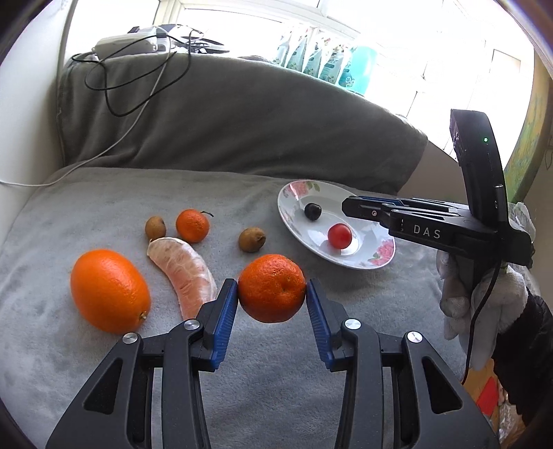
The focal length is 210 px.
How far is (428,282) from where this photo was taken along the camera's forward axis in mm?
264

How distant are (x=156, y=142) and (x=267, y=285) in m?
0.330

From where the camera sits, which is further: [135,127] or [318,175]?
[318,175]

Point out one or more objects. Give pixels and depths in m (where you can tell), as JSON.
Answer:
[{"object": "peeled citrus segment", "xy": [183, 273], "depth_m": 0.174}, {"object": "small mandarin", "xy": [193, 225], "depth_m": 0.205}, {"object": "plate", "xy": [294, 193], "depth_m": 0.305}, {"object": "cushion", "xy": [86, 207]}, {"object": "red cherry tomato", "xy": [339, 236], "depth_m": 0.251}]

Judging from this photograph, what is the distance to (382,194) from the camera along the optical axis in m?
0.466

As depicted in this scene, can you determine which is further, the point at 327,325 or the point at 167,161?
the point at 167,161

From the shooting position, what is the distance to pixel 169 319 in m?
0.152

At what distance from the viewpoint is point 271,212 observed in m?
0.294

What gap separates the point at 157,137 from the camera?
30.0 centimetres

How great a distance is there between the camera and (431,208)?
15.9cm

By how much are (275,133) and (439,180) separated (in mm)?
575

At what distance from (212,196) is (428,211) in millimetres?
258

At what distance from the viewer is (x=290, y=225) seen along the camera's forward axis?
0.242 metres

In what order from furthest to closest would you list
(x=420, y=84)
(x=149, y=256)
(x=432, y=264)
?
(x=420, y=84) > (x=432, y=264) > (x=149, y=256)

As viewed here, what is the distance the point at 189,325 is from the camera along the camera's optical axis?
2.93 inches

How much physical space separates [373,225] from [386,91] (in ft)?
4.243

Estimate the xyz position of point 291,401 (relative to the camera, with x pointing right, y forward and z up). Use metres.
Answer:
(0.015, 0.123, -0.132)

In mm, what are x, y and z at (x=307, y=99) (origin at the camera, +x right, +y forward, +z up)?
(61, 316, 225)
